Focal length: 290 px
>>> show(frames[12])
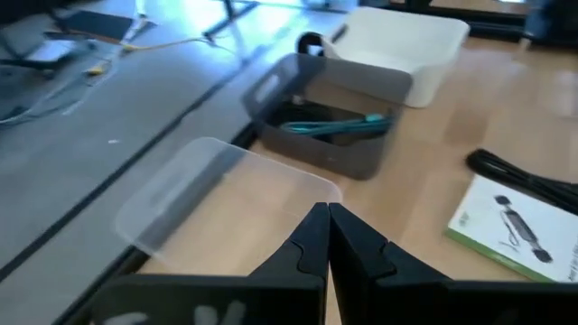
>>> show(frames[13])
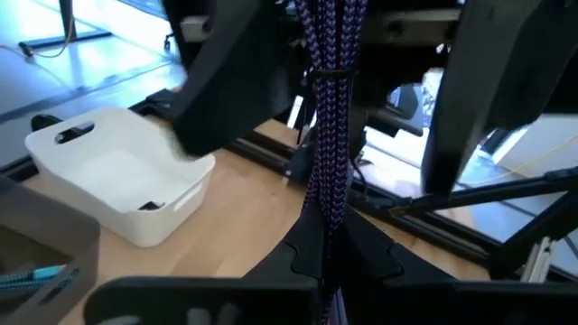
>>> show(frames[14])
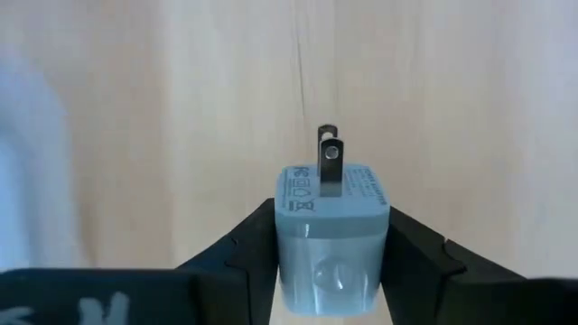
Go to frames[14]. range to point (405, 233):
80 millimeters
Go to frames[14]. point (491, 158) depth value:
152 millimeters
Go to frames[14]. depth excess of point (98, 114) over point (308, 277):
72 millimeters
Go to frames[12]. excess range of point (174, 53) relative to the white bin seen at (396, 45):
2107 millimeters
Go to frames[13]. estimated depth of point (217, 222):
431 millimeters
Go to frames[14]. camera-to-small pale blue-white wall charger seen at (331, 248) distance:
78 millimeters
